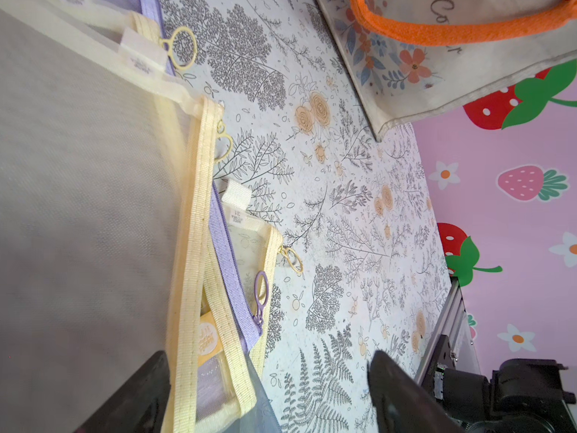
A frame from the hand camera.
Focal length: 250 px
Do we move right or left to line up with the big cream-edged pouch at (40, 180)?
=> Confirmed: left.
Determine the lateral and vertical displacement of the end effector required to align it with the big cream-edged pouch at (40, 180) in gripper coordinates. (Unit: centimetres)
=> Go 10.7 cm to the left and 5.1 cm up.
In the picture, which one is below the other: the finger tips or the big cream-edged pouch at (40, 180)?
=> The finger tips appear below the big cream-edged pouch at (40, 180) in the picture.
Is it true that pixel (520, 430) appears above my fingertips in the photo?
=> No.
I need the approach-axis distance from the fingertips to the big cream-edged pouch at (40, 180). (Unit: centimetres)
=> 4.8 cm.
